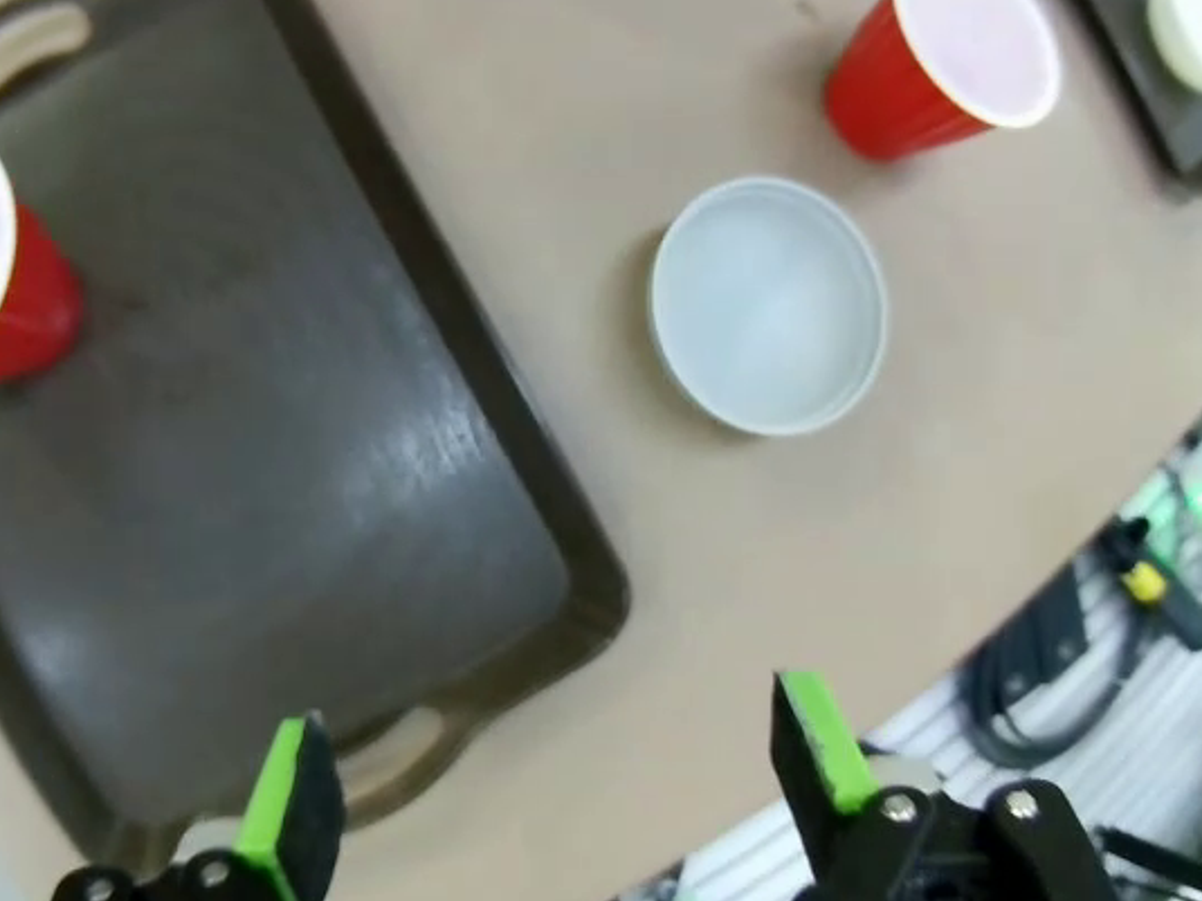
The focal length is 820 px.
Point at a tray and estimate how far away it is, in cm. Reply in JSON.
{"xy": [286, 495], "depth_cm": 34.6}
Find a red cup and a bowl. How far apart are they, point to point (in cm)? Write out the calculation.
Red cup: at (951, 59), depth ≈ 27.6 cm
Bowl: at (767, 284), depth ≈ 35.4 cm
Offset in the image plane ≈ 10.5 cm
Depth offset = 35.4 − 27.6 = 7.8 cm
Total distance = √(offset in the image plane² + depth offset²) = √(10.5² + 7.8²) = 13.1 cm
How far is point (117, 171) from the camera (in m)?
0.34
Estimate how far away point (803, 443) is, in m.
0.38
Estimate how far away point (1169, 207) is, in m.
0.43
